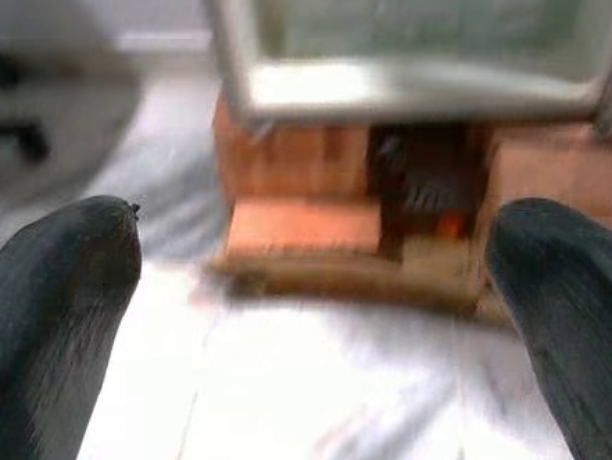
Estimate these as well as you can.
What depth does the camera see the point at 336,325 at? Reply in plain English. The distance from the camera to the point at 336,325 is 76.3 cm.
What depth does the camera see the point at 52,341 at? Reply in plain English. The distance from the camera to the point at 52,341 is 6.7 cm.
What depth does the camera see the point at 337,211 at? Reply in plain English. The distance from the camera to the point at 337,211 is 79.9 cm.
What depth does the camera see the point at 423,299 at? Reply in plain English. The distance from the camera to the point at 423,299 is 76.2 cm.
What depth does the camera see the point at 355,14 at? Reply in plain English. The distance from the camera to the point at 355,14 is 67.9 cm.
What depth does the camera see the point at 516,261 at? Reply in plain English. The distance from the camera to the point at 516,261 is 9.2 cm.
